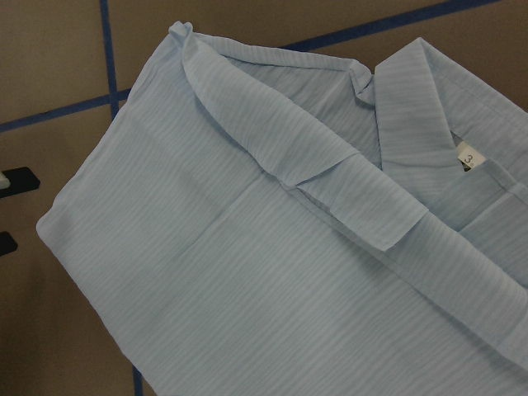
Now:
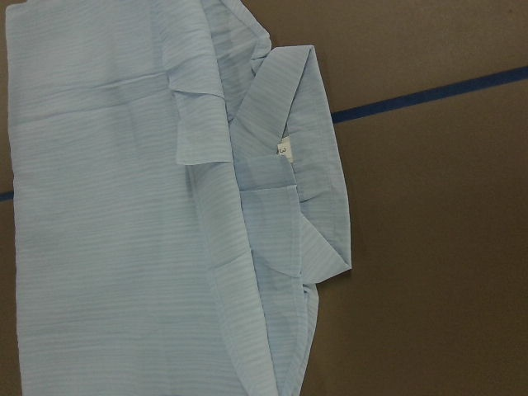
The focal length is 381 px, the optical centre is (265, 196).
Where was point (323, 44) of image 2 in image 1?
out of view
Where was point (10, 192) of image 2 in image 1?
out of view
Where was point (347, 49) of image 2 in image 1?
out of view
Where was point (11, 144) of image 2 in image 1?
out of view
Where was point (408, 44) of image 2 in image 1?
out of view
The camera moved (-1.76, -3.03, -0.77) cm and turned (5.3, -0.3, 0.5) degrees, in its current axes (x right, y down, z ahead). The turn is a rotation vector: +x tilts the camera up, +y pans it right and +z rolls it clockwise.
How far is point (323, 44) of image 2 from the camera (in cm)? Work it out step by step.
Match in image 1: out of view, so can't triangulate
Estimated depth ≈ 34.4 cm
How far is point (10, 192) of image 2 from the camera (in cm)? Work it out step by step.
Match in image 1: out of view, so can't triangulate
Estimated depth ≈ 45.6 cm
